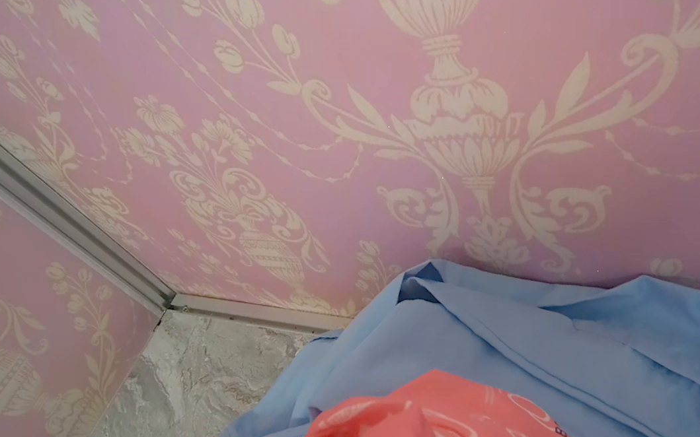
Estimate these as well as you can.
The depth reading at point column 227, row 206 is 50.7 cm.
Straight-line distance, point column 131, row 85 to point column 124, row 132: 7.5 cm.
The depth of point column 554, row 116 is 26.8 cm.
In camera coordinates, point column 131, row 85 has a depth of 41.5 cm.
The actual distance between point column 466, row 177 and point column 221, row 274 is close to 43.9 cm.
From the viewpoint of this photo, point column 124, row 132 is 47.6 cm away.
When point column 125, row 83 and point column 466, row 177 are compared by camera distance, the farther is point column 125, row 83.
